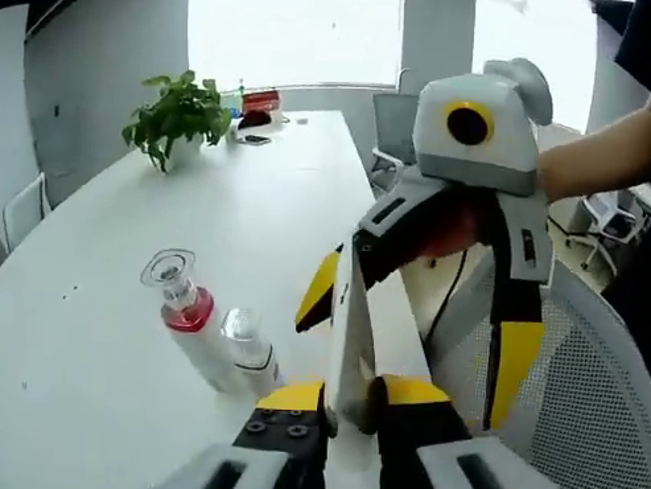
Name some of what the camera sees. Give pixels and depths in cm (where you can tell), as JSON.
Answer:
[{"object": "white tube", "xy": [350, 317]}, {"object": "red collar", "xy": [186, 317], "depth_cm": 18.2}, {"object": "smaller clear bottle", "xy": [246, 344]}, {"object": "white table", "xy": [73, 264]}, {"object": "potted plant", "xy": [180, 120], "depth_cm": 72.7}, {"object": "grey mesh chair", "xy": [576, 395]}]

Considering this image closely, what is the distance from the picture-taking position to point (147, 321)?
1.085 feet

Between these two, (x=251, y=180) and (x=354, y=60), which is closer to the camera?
(x=251, y=180)

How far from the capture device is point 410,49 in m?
1.824

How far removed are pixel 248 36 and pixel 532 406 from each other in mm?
2621

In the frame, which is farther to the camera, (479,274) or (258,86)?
(258,86)

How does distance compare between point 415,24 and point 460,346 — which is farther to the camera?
point 415,24

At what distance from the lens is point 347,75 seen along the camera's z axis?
205.9 centimetres

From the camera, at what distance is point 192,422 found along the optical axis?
0.224 meters

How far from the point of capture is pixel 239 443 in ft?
0.203

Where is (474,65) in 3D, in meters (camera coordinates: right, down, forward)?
(1.309, -1.633, 1.868)

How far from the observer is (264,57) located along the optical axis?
6.296 ft

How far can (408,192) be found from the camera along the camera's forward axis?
174 mm

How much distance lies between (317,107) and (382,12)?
104.8 centimetres

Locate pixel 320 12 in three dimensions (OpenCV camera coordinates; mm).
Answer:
(-83, -1894, 1699)

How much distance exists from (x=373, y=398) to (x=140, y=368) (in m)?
0.323

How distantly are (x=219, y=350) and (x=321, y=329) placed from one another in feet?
0.492

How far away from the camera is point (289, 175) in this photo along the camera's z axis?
0.744 metres
